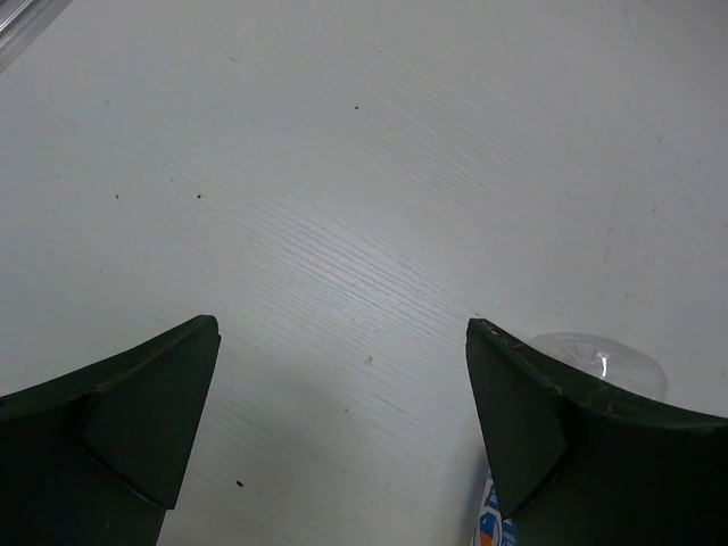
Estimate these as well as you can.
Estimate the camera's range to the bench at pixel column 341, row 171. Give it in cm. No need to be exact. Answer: The depth is 28 cm.
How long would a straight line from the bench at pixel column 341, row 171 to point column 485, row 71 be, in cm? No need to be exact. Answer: Close to 14 cm.
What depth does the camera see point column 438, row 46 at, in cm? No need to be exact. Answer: About 31 cm.
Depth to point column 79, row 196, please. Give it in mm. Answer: I'd say 239 mm.
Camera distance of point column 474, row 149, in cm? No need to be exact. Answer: About 30 cm.
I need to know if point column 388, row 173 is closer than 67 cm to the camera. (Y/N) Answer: Y
